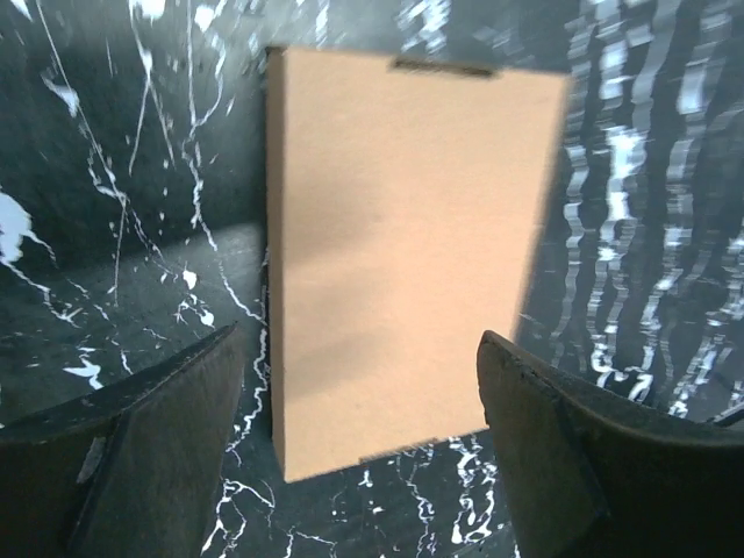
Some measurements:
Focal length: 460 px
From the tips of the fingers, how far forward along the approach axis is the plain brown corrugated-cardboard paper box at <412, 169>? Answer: ~7.7 centimeters.
